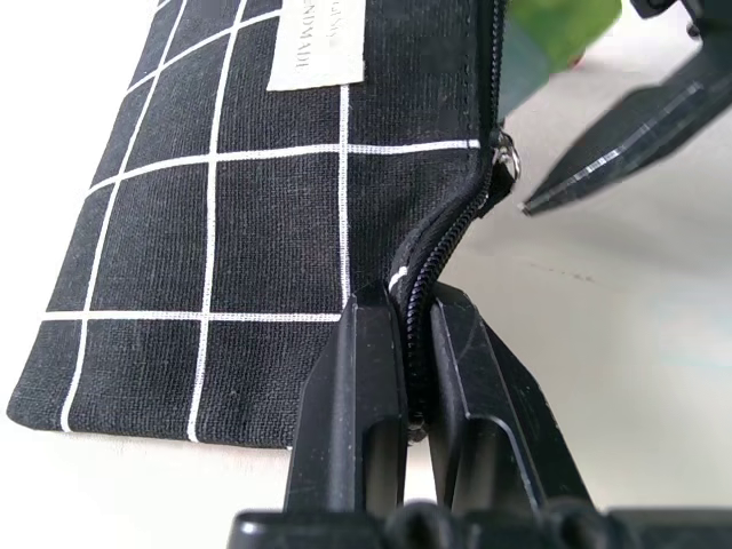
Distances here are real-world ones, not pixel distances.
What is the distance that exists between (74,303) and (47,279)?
23mm

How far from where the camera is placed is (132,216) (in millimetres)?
133

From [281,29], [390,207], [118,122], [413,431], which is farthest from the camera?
[118,122]

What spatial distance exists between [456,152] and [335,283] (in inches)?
1.62

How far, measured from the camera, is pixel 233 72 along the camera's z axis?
132 millimetres

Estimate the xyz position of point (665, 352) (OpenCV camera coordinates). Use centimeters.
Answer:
(9.8, 2.5, 14.7)

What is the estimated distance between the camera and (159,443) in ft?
0.378

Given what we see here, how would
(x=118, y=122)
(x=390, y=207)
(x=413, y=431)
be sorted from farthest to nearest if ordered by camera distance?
(x=118, y=122)
(x=390, y=207)
(x=413, y=431)

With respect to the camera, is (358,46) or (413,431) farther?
(358,46)

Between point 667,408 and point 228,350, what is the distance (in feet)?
0.420

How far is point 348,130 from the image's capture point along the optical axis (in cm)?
11.2

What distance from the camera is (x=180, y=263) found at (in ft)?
0.393

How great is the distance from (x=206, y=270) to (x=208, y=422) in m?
0.038

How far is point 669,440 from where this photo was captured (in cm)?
12.7

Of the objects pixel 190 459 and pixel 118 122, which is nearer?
pixel 190 459

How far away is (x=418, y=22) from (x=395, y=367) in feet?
0.295

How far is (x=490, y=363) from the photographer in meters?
0.067

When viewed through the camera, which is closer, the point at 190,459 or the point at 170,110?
the point at 190,459

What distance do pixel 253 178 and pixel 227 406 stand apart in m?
0.058

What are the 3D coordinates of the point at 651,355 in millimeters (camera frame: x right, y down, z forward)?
(93, 26, 146)

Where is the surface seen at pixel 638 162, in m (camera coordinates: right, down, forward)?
(0.076, -0.031, 0.124)

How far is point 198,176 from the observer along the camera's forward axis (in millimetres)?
124

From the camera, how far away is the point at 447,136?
10.5cm
